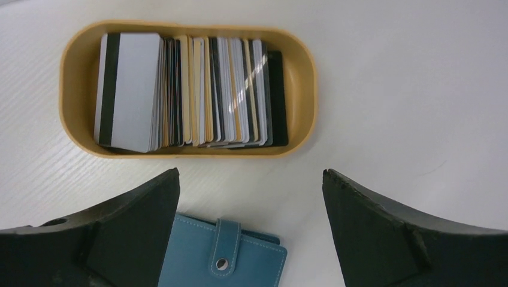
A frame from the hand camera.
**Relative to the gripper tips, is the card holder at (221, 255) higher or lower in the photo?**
lower

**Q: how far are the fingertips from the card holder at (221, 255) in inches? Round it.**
4 inches

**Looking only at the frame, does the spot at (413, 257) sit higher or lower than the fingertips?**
lower

